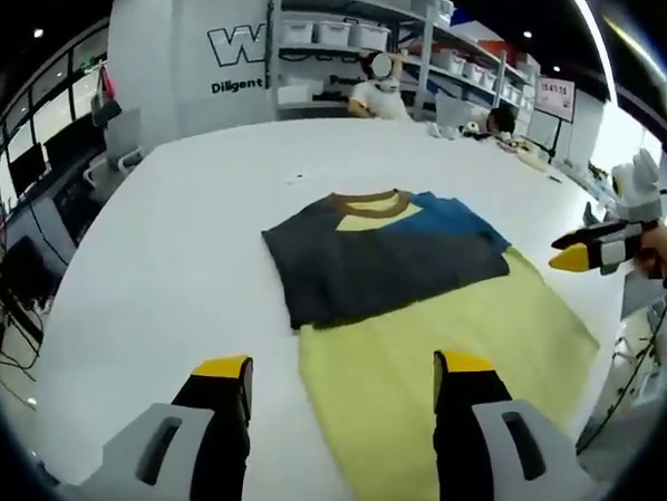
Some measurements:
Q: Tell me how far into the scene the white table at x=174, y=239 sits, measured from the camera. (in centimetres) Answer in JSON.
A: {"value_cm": 28.4}
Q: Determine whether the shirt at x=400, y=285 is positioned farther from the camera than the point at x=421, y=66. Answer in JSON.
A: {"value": false}
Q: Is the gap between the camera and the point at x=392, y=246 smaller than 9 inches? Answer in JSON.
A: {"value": false}
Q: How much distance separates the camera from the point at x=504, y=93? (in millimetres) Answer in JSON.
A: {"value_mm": 2236}
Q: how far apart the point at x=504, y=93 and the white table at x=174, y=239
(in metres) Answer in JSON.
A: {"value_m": 4.140}
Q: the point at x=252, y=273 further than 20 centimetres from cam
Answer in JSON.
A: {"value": true}
